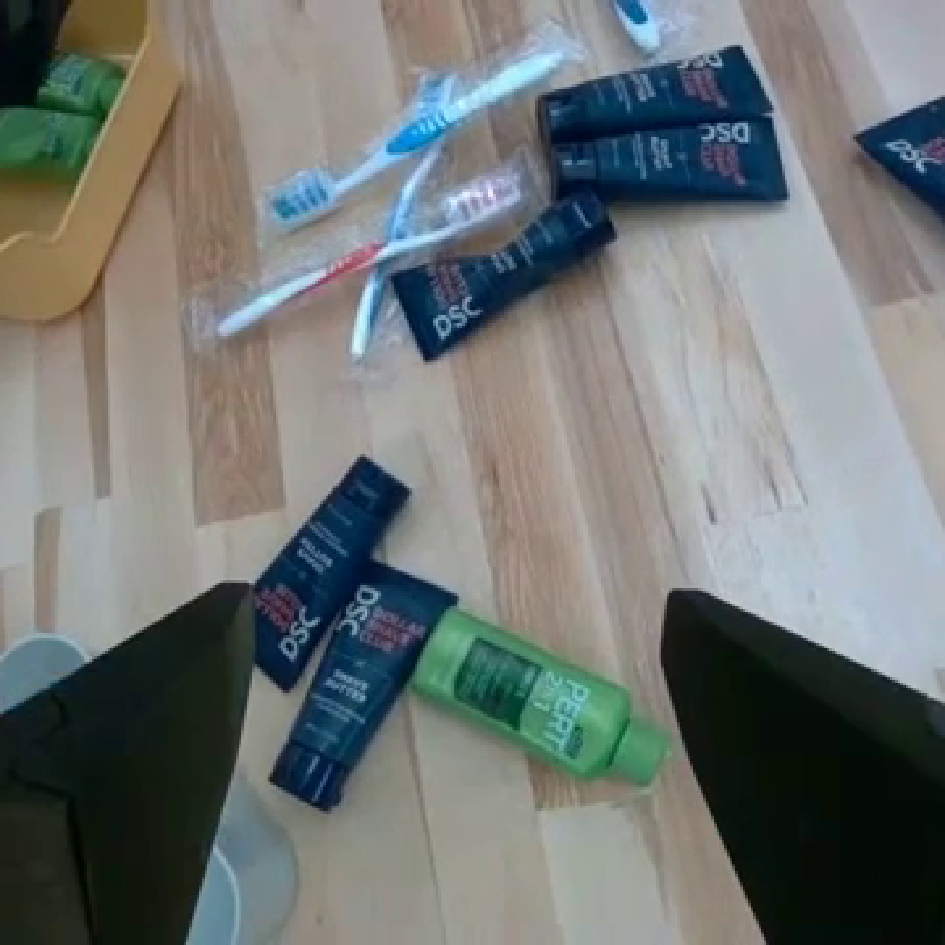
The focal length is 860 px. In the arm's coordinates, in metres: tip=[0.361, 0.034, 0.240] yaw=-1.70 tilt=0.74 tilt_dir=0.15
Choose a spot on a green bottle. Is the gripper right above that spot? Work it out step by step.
Green bottle: pixel (539, 699)
Going straight down, the gripper lands at: (558, 730)
Gap right in the picture ≈ -0.007 m
Gap up in the picture ≈ 0.011 m
Picture right, in the arm's axes = (cos(yaw), sin(yaw)) = (cos(-1.70), sin(-1.70)) = (-0.129, -0.992)
Picture up, in the arm's axes = (-sin(yaw), cos(yaw)) = (0.992, -0.129)
Move = gap right × picture right + gap up × picture up = -0.007 × (-0.129, -0.992) + 0.011 × (0.992, -0.129) = (0.012, 0.006) m
Target = tip + move = (0.361, 0.034) + (0.012, 0.006) = (0.373, 0.040) m
Length of the move = √(0.012² + 0.006²) = 0.013 m
Lined up (within 0.02 m)? 0.013 < 0.02, so yes
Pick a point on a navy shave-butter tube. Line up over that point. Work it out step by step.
Navy shave-butter tube: pixel (305, 586)
Going straight down, the gripper lands at: (558, 730)
Gap right in the picture ≈ -0.103 m
Gap up in the picture ≈ 0.061 m
Picture right, in the arm's axes = (cos(yaw), sin(yaw)) = (cos(-1.70), sin(-1.70)) = (-0.129, -0.992)
Picture up, in the arm's axes = (-sin(yaw), cos(yaw)) = (0.992, -0.129)
Move = gap right × picture right + gap up × picture up = -0.103 × (-0.129, -0.992) + 0.061 × (0.992, -0.129) = (0.074, 0.094) m
Target = tip + move = (0.361, 0.034) + (0.074, 0.094) = (0.435, 0.128) m
Length of the move = √(0.074² + 0.094²) = 0.120 m
Lined up already (within 0.02 m)? 0.120 ≥ 0.02, so no
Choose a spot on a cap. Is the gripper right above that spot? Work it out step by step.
Cap: pixel (311, 775)
Going straight down, the gripper lands at: (558, 730)
Gap right in the picture ≈ -0.096 m
Gap up in the picture ≈ -0.015 m
Picture right, in the arm's axes = (cos(yaw), sin(yaw)) = (cos(-1.70), sin(-1.70)) = (-0.129, -0.992)
Picture up, in the arm's axes = (-sin(yaw), cos(yaw)) = (0.992, -0.129)
Move = gap right × picture right + gap up × picture up = -0.096 × (-0.129, -0.992) + (-0.015) × (0.992, -0.129) = (-0.002, 0.097) m
Target = tip + move = (0.361, 0.034) + (-0.002, 0.097) = (0.359, 0.131) m
Length of the move = √((-0.002)² + 0.097²) = 0.097 m
Lined up (within 0.02 m)? 0.097 ≥ 0.02, so no
